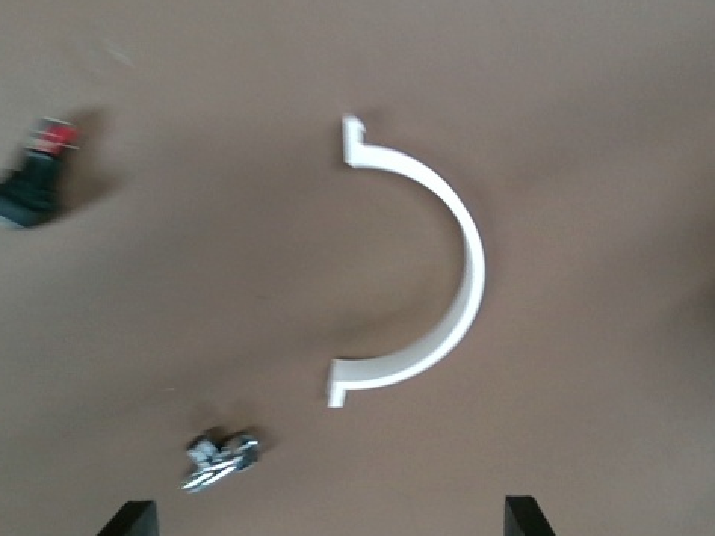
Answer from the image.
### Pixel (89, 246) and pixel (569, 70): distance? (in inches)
12.3 in

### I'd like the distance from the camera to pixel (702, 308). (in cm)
40.5 cm

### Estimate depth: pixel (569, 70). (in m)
0.344 m

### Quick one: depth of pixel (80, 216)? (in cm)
36.8 cm

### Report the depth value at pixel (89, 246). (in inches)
14.8 in

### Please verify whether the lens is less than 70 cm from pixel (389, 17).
yes

